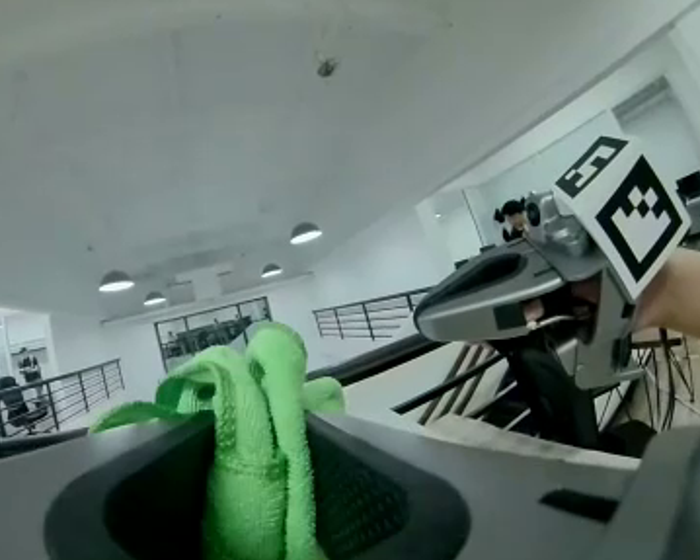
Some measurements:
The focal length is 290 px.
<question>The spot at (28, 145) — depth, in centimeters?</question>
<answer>158.8</answer>
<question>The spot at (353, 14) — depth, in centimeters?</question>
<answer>217.4</answer>
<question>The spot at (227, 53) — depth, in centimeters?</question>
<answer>204.0</answer>
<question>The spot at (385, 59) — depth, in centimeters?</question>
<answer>277.8</answer>
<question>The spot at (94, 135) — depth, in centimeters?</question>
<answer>203.3</answer>
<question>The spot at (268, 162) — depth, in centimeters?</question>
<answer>372.9</answer>
